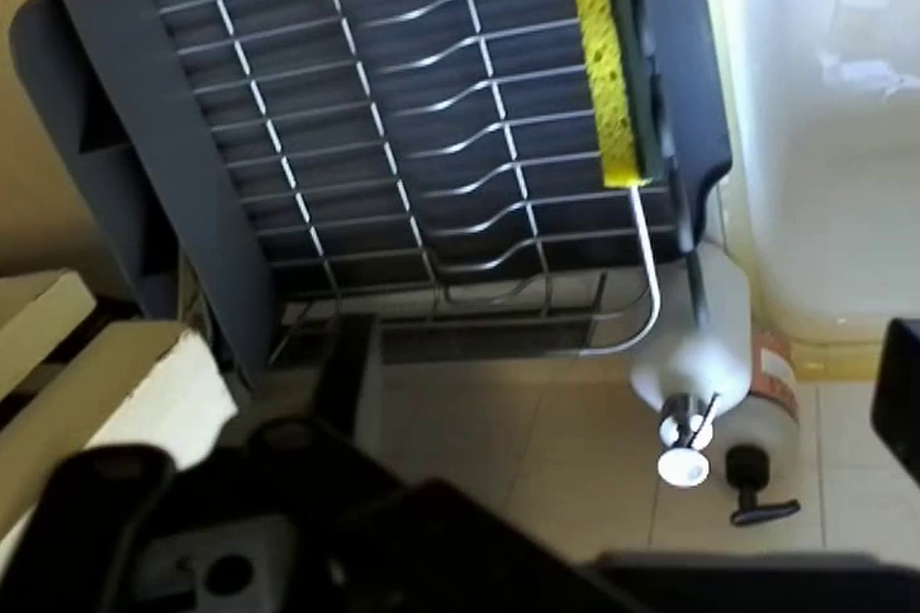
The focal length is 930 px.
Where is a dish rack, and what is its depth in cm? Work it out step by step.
Position in the image: (299, 66)
Edges: (97, 220), (712, 55)
Size in pixels = sqrt((712 - 97)^2 + (220 - 55)^2) = 637 px
Real size ≈ 41.0 cm
Distance from the camera = focal length * real size / size in pixels = 930 * 41.0 / 637 = 59.9 cm
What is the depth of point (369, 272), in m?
0.72
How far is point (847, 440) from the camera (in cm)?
65.3
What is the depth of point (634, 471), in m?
0.68
